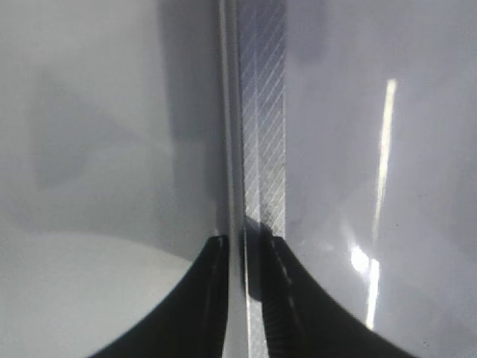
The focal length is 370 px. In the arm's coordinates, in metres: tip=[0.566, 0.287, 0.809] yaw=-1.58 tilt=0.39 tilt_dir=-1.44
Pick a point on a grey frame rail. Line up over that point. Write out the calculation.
Grey frame rail: pixel (232, 115)
Spot straight below the gripper: (241, 266)
Offset right in the picture ≈ 0.000 m
Offset up in the picture ≈ 0.050 m
Picture right, in the arm's axes = (cos(yaw), sin(yaw)) = (cos(-1.58), sin(-1.58)) = (-0.009, -1.000)
Picture up, in the arm's axes = (-sin(yaw), cos(yaw)) = (1.000, -0.009)
Move = offset right * picture right + offset up * picture up = 0.000 * (-0.009, -1.000) + 0.050 * (1.000, -0.009) = (0.050, 0.000) m
Target = tip + move = (0.566, 0.287) + (0.050, 0.000) = (0.616, 0.287) m
Length of the move = sqrt(0.050^2 + 0.000^2) = 0.050 m
Lined up before the move (within 0.02 m)? 0.050 >= 0.02, so no
